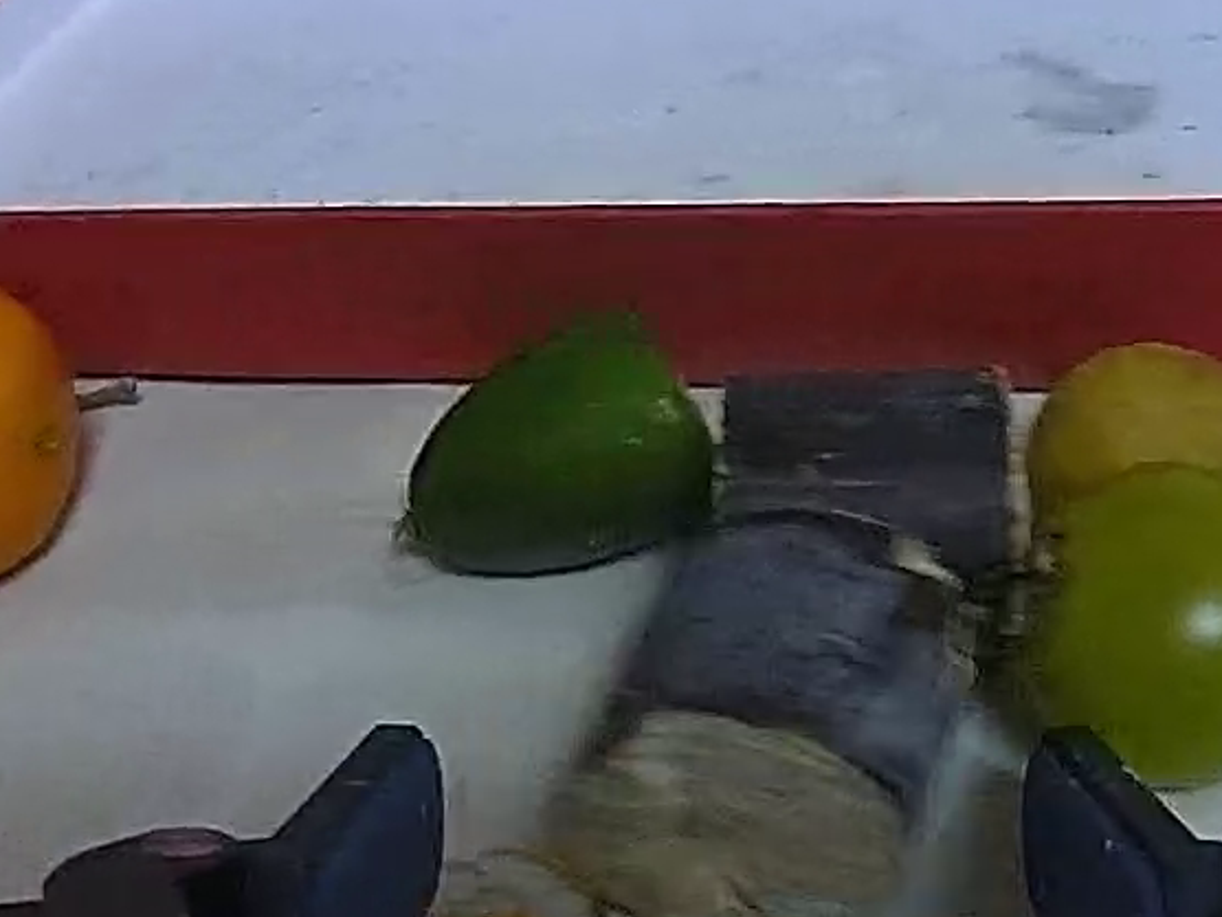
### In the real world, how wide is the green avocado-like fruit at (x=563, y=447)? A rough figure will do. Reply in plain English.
The width across the green avocado-like fruit at (x=563, y=447) works out to 0.03 m.

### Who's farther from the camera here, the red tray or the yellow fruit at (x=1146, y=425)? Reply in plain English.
Looking at the red tray and the yellow fruit at (x=1146, y=425), the one further back is the red tray.

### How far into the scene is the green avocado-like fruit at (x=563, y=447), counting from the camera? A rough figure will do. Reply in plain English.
The green avocado-like fruit at (x=563, y=447) sits 0.20 m from the camera.

